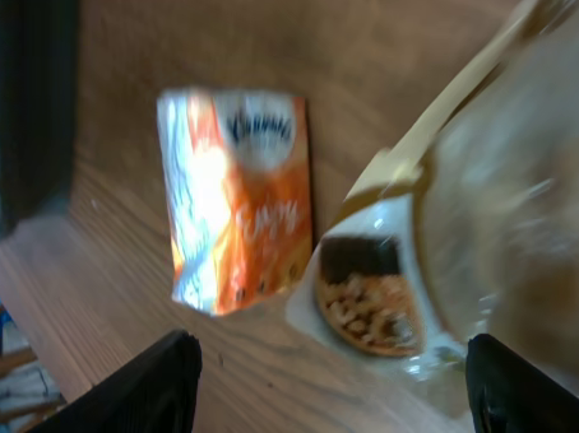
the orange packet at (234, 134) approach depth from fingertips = 0.06 m
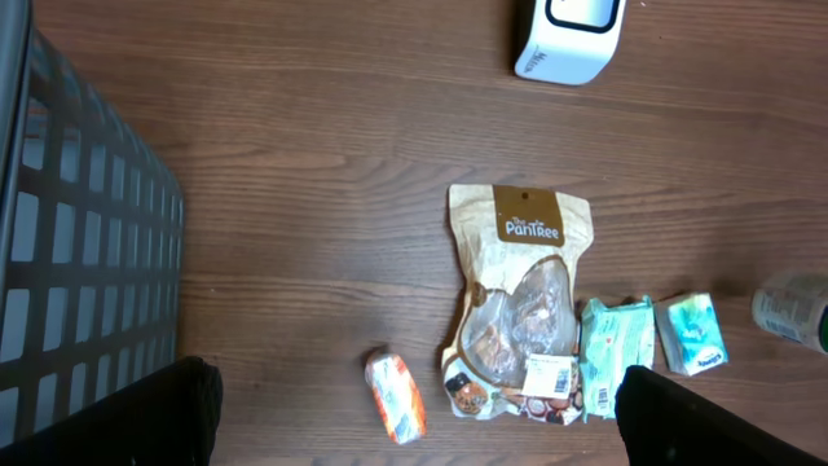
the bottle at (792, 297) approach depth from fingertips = 0.24 m
